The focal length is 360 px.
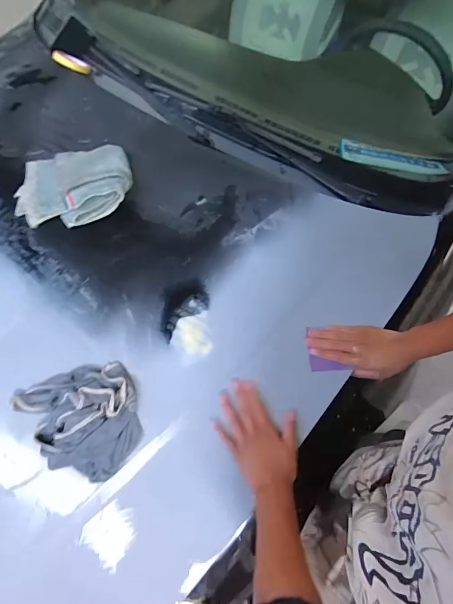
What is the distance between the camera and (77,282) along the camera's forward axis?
68.7 centimetres

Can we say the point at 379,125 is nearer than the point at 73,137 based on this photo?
No

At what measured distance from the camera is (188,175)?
2.783ft

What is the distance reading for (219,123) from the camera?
2.931ft

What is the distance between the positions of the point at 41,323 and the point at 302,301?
1.608 feet

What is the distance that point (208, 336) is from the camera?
650 mm

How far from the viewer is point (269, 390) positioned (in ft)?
2.080

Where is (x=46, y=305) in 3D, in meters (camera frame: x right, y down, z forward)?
(-0.333, 0.007, 0.664)

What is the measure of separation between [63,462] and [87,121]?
0.768 meters

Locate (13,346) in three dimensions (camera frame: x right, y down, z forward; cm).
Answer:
(-37.7, 7.9, 63.9)

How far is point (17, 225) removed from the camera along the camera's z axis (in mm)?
746

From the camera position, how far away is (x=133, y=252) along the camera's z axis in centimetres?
70.8

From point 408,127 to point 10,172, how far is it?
1.288 metres

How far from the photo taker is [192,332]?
2.140ft

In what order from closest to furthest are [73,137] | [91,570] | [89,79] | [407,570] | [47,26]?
1. [407,570]
2. [91,570]
3. [73,137]
4. [89,79]
5. [47,26]

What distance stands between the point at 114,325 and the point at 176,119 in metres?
0.589

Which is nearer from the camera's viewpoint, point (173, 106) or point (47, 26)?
point (173, 106)

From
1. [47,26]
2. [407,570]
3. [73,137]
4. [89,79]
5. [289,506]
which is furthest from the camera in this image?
[47,26]

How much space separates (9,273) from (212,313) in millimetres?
398

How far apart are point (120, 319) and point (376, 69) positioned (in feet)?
3.699

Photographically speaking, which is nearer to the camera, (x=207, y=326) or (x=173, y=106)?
(x=207, y=326)

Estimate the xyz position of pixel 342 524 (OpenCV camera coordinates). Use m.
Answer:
(0.157, 0.302, 0.489)

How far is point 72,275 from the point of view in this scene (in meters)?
0.691
